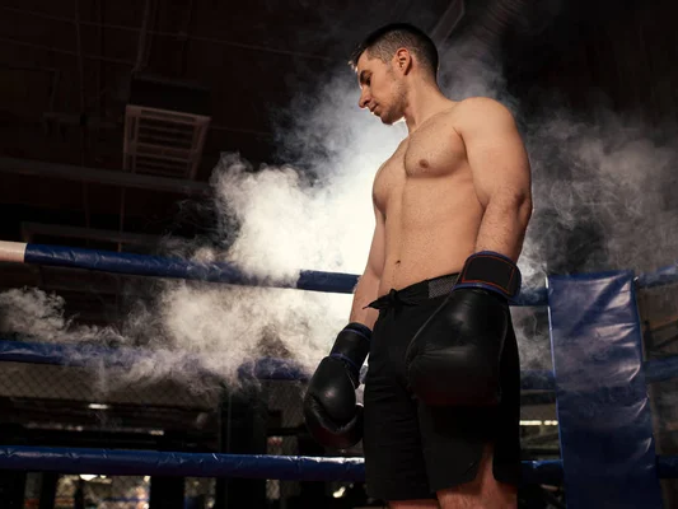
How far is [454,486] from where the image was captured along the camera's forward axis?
4.29 feet

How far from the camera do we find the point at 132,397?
11.2 meters

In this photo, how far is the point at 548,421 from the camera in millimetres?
8266

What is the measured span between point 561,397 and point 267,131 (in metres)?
5.25

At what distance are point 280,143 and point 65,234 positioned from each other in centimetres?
321

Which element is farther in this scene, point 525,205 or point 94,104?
point 94,104

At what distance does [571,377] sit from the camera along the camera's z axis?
2152mm

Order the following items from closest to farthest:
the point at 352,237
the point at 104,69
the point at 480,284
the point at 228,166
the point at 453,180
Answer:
1. the point at 480,284
2. the point at 453,180
3. the point at 352,237
4. the point at 104,69
5. the point at 228,166

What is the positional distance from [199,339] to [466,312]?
5.65 feet

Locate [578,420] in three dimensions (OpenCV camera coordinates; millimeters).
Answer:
(762, 529, 2093)

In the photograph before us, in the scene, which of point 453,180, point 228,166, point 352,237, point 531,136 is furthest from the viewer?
point 228,166

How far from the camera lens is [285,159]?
7511 millimetres

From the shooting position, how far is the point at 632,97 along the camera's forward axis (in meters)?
4.13

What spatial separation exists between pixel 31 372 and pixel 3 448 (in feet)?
33.7

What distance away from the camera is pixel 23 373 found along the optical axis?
440 inches

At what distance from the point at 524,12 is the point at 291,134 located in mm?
3642

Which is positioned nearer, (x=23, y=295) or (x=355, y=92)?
(x=23, y=295)

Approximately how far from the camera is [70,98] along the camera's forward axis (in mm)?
6504

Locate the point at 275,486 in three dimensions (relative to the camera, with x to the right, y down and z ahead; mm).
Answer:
(-1181, 4309, 12117)

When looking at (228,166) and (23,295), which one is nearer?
(23,295)

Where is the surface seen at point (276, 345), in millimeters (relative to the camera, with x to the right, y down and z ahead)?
(-282, 411, 2953)

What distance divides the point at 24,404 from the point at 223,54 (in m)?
8.45

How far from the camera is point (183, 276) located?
226 cm
